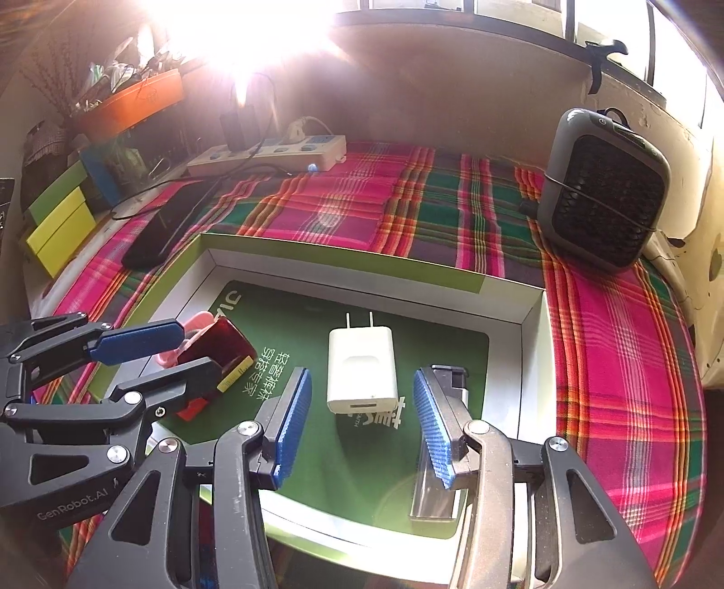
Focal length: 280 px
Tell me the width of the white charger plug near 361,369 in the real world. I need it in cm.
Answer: 3.2 cm
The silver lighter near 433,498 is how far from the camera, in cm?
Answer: 9.7 cm
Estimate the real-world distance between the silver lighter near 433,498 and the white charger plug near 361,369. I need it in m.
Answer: 0.070 m
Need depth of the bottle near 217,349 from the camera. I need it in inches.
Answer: 5.3 in
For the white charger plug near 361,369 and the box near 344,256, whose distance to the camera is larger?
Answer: The box
